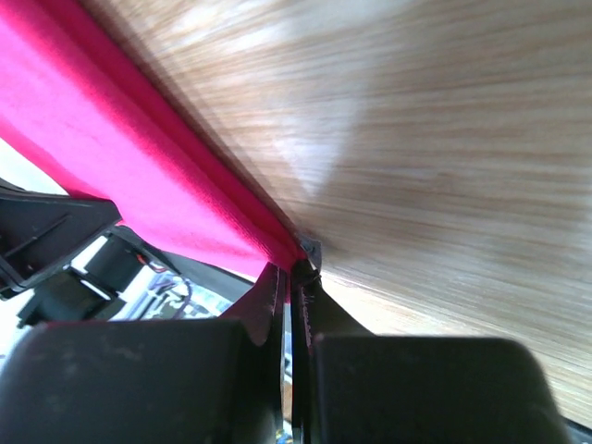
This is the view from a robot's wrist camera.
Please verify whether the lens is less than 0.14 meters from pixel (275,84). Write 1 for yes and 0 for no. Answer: 1
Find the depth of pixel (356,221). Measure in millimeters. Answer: 97
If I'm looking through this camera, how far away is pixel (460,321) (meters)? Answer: 0.115
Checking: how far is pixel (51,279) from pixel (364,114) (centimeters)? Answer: 49.2
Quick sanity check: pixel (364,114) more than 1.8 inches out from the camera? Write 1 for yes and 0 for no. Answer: 1
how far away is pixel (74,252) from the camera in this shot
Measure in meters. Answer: 0.254
